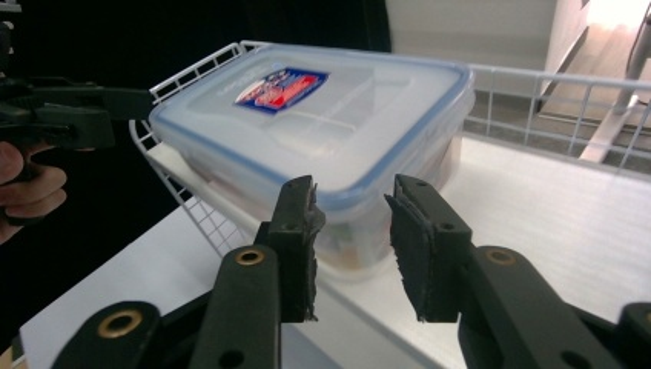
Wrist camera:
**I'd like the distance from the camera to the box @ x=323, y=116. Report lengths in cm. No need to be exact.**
The box @ x=323, y=116 sits about 18 cm away.

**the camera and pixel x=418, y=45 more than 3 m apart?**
no

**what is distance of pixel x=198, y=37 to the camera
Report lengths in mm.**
Its depth is about 1222 mm.

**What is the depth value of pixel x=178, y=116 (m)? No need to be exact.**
Looks like 0.22 m.

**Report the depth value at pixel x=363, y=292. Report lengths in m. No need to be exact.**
0.17 m.

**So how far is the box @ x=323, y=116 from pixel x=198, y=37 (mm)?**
It comes to 1247 mm.

